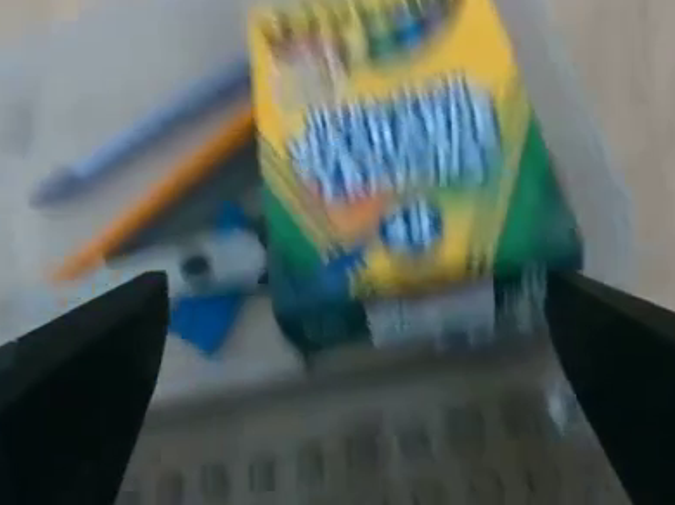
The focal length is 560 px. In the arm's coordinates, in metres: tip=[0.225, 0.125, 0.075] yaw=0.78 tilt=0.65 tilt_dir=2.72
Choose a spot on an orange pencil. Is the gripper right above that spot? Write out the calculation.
Orange pencil: pixel (236, 134)
Spot straight below the gripper: (378, 300)
Error right in the image ~ -0.056 m
Error up in the image ~ 0.064 m
Image right, in the arm's axes = (cos(yaw), sin(yaw)) = (cos(0.78), sin(0.78)) = (0.711, 0.703)
Image up, in the arm's axes = (-sin(yaw), cos(yaw)) = (-0.703, 0.711)
Move = error right * image right + error up * image up = -0.056 * (0.711, 0.703) + 0.064 * (-0.703, 0.711) = (-0.085, 0.006) m
Target = tip + move = (0.225, 0.125) + (-0.085, 0.006) = (0.140, 0.131) m
Length of the move = sqrt((-0.085)**2 + 0.006**2) = 0.085 m
Lined up (within 0.02 m)? 0.085 >= 0.02, so no
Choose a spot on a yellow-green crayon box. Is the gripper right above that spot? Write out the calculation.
Yellow-green crayon box: pixel (409, 175)
Spot straight below the gripper: (378, 300)
Error right in the image ~ 0.009 m
Error up in the image ~ 0.032 m
Image right, in the arm's axes = (cos(yaw), sin(yaw)) = (cos(0.78), sin(0.78)) = (0.711, 0.703)
Image up, in the arm's axes = (-sin(yaw), cos(yaw)) = (-0.703, 0.711)
Move = error right * image right + error up * image up = 0.009 * (0.711, 0.703) + 0.032 * (-0.703, 0.711) = (-0.016, 0.029) m
Target = tip + move = (0.225, 0.125) + (-0.016, 0.029) = (0.209, 0.154) m
Length of the move = sqrt((-0.016)**2 + 0.029**2) = 0.033 m
Lined up (within 0.02 m)? 0.033 >= 0.02, so no
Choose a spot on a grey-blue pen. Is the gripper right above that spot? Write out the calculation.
Grey-blue pen: pixel (75, 177)
Spot straight below the gripper: (378, 300)
Error right in the image ~ -0.125 m
Error up in the image ~ 0.052 m
Image right, in the arm's axes = (cos(yaw), sin(yaw)) = (cos(0.78), sin(0.78)) = (0.711, 0.703)
Image up, in the arm's axes = (-sin(yaw), cos(yaw)) = (-0.703, 0.711)
Move = error right * image right + error up * image up = -0.125 * (0.711, 0.703) + 0.052 * (-0.703, 0.711) = (-0.125, -0.051) m
Target = tip + move = (0.225, 0.125) + (-0.125, -0.051) = (0.100, 0.074) m
Length of the move = sqrt((-0.125)**2 + (-0.051)**2) = 0.135 m
Lined up (within 0.02 m)? 0.135 >= 0.02, so no
